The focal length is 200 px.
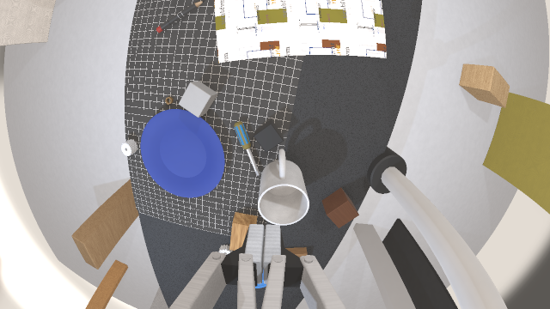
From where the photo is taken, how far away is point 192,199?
0.407 m

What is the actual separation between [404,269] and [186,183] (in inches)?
70.66

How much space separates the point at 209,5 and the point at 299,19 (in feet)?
0.512

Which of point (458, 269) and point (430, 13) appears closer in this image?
point (458, 269)

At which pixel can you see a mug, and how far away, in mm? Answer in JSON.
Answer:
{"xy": [283, 198], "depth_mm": 387}

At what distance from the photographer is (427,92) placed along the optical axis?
1.162m

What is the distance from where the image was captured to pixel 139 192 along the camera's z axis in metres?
0.405

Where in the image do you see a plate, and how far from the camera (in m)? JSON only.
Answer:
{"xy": [182, 153], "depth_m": 0.362}

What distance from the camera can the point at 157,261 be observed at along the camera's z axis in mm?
505

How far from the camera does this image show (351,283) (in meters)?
1.979

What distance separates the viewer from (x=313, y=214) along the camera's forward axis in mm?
420

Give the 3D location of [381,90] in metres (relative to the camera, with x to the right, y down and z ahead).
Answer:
(0.196, -0.117, 0.321)

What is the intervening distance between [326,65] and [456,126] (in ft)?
5.836

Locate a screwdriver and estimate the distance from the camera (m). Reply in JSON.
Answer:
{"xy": [245, 142], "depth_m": 0.343}

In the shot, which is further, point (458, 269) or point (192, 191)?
point (192, 191)

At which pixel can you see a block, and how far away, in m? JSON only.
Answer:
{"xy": [268, 136], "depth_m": 0.318}

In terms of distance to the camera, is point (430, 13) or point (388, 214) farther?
point (388, 214)

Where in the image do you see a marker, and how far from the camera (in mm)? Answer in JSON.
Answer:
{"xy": [179, 16], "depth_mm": 262}

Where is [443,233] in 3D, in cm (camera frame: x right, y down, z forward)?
(20.6, 9.6, 17.2)

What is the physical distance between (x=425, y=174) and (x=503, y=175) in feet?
3.446

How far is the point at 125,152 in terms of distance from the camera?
34.0 centimetres

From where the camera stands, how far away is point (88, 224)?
83.2cm
